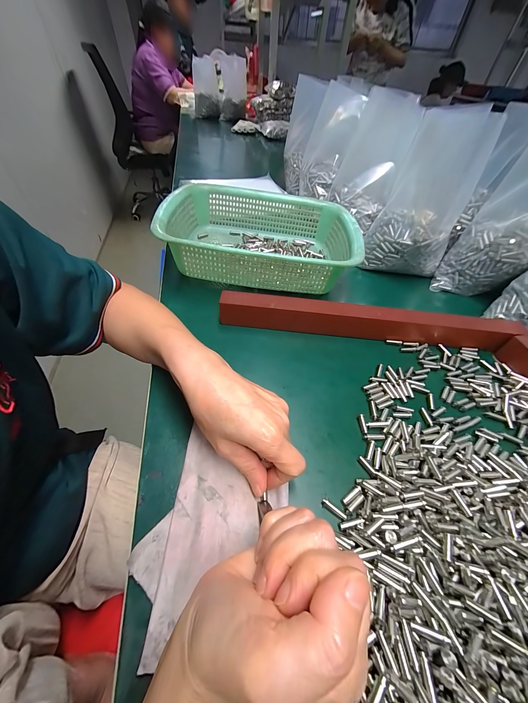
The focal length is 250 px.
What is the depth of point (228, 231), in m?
0.376
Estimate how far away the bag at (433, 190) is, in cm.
41.4
